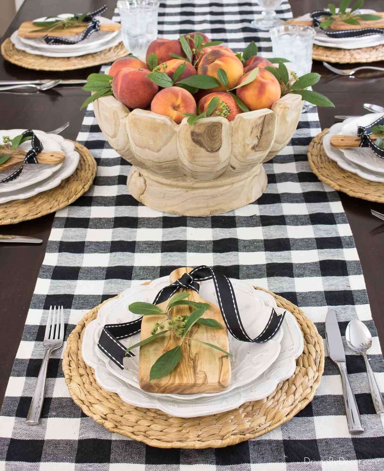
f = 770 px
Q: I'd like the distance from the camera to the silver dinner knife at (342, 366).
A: 106.1 cm.
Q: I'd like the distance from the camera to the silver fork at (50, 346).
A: 110.8 cm.
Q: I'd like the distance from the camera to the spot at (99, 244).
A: 131.7 cm.
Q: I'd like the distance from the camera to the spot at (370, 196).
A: 135.2 cm.
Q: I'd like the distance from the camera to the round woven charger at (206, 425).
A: 97.2 cm.
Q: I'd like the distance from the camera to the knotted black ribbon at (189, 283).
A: 108.8 cm.
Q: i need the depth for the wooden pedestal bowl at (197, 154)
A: 121.2 cm.
